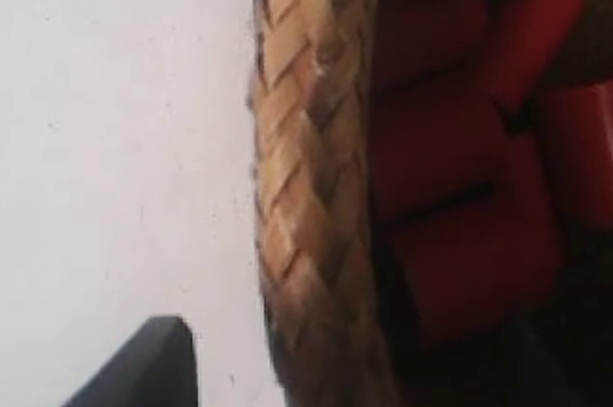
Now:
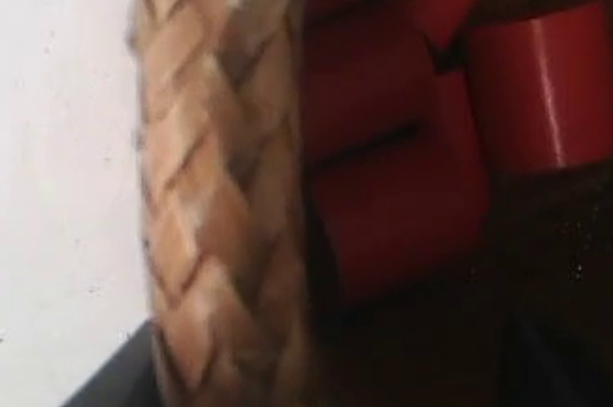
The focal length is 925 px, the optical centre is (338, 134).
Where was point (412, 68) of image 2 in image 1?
[484, 131]
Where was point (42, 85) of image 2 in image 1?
[159, 150]
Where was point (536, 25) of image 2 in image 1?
[601, 90]
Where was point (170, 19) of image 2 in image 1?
[276, 86]
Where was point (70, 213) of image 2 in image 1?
[181, 263]
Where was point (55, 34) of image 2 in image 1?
[170, 106]
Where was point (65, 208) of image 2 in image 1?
[177, 258]
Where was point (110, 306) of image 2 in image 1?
[215, 348]
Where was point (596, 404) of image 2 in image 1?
on the gripper
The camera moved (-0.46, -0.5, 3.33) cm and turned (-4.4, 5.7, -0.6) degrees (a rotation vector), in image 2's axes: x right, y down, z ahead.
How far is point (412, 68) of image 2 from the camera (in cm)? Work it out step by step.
Match in image 1: (484, 131)
Lens distortion: small
Corrected for the turn = (484, 131) rotated by (4.4, -5.7, 0.6) degrees = (391, 61)
Disparity in x = 391 - 412 = -21 px
Pixels from centre = 391 - 338 = 53 px
Depth = (focal length * move right - pixels from centre * move ahead) / disparity = (925 * (-0.46) - 53 * 3.33) / (-21) = (-425.5 - 176.49) / (-21) = -601.99 / (-21) = 28.7 cm
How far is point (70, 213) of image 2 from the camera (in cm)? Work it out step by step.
Match in image 1: (181, 263)
Lens distortion: small
Corrected for the turn = (181, 263) rotated by (4.4, -5.7, 0.6) degrees = (85, 191)
Disparity in y = 191 - 213 = -22 px
Pixels from centre = 191 - 134 = 57 px
Depth = (focal length * move down - pixels from centre * move ahead) / disparity = (925 * (-0.5) - 57 * 3.33) / (-22) = (-462.5 - 189.81) / (-22) = -652.31 / (-22) = 29.7 cm
